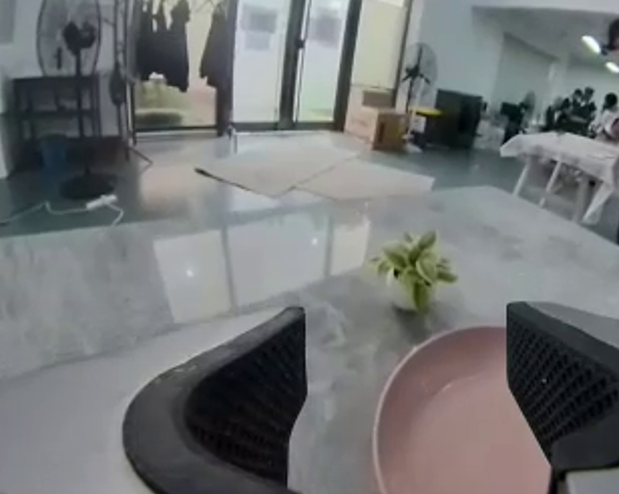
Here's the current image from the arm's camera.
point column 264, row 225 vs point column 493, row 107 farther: Point column 493, row 107.
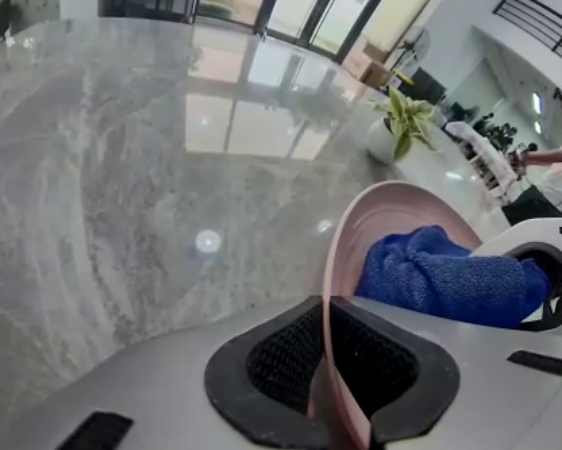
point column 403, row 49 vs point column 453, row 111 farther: Point column 453, row 111.
